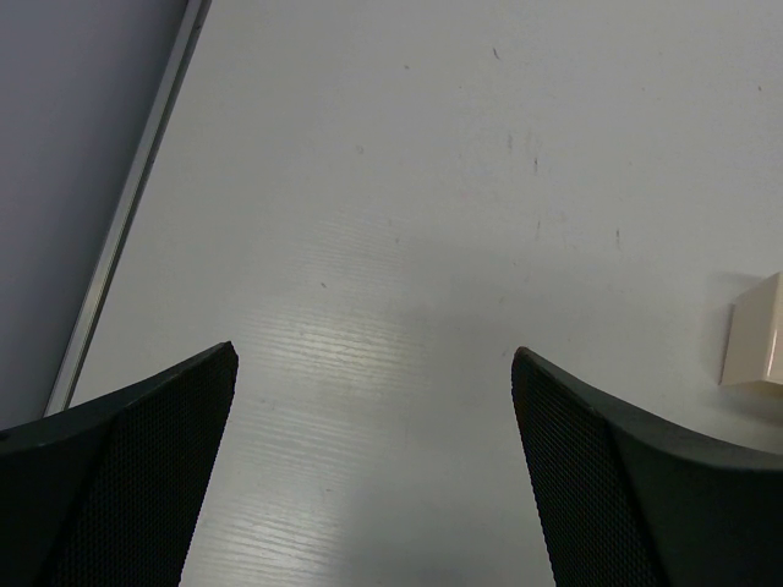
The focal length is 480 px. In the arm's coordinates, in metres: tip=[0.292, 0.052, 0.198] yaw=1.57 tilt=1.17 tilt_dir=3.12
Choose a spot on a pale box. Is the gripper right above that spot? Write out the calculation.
Pale box: at (759, 349)
Where the gripper would land: (369, 401)
Offset right in the image ≈ 0.268 m
Offset up in the image ≈ 0.036 m
Image right, in the arm's axes = (cos(yaw), sin(yaw)) = (cos(1.57), sin(1.57)) = (0.001, 1.000)
Image up, in the arm's axes = (-sin(yaw), cos(yaw)) = (-1.000, 0.001)
Move = offset right × image right + offset up × image up = 0.268 × (0.001, 1.000) + 0.036 × (-1.000, 0.001) = (-0.036, 0.268) m
New position = tip + move = (0.292, 0.052) + (-0.036, 0.268) = (0.256, 0.320) m
Length of the move = √((-0.036)² + 0.268²) = 0.270 m
Lined up (within 0.02 m)? 0.270 ≥ 0.02, so no
